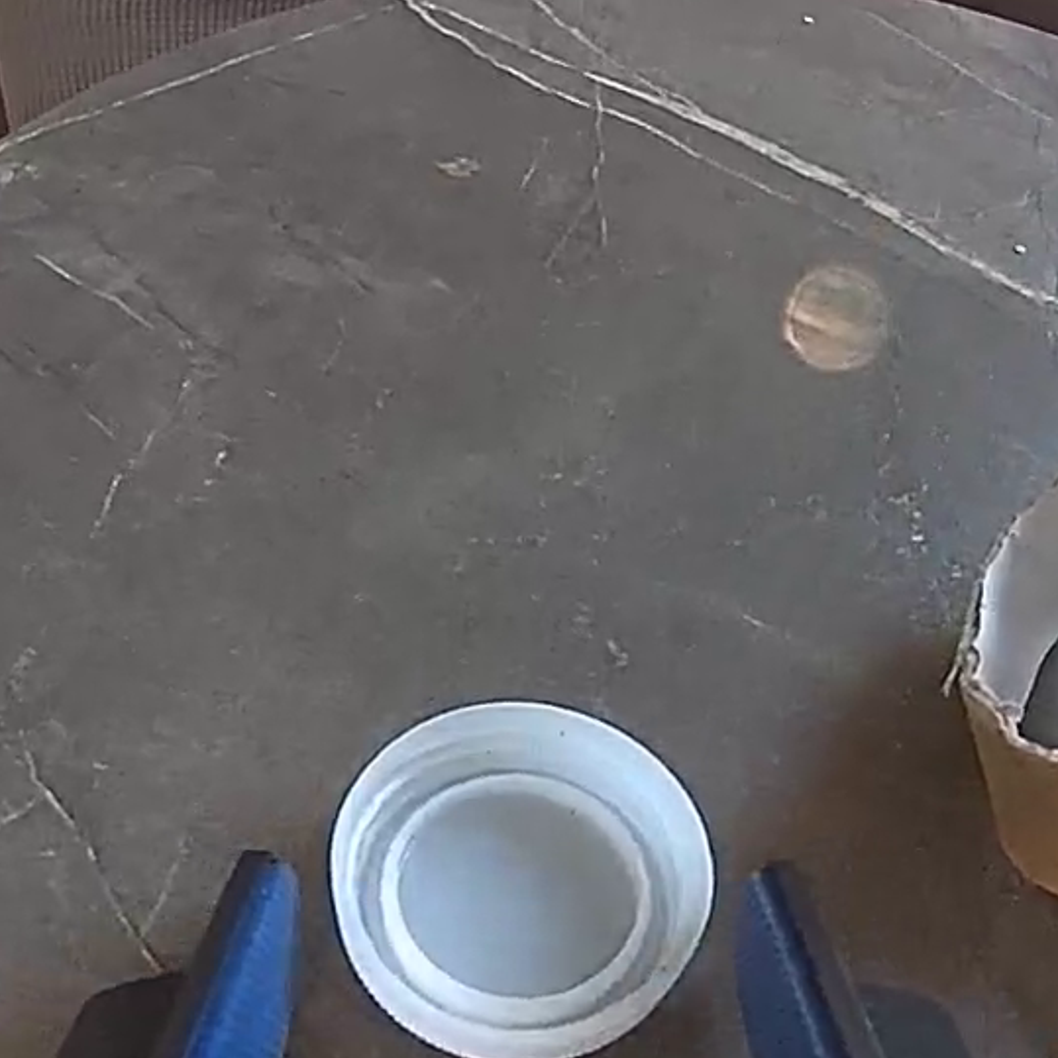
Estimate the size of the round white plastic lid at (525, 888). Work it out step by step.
Real size ≈ 4.0 cm
Opposite edges: (375, 759), (658, 1002)
Size in pixels = √((658 - 375)² + (1002 - 759)²) = 373 px
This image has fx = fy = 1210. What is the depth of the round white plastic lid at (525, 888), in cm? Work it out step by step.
Distance from the camera = focal length · real size / size in pixels = 1210 · 4.0 / 373 = 13.0 cm
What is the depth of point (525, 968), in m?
0.123
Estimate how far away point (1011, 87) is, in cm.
28.2
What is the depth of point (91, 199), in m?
0.210
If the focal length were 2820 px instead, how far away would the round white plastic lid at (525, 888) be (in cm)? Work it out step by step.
Distance from the camera = focal length · real size / size in pixels = 2820 · 4.0 / 373 = 30.2 cm
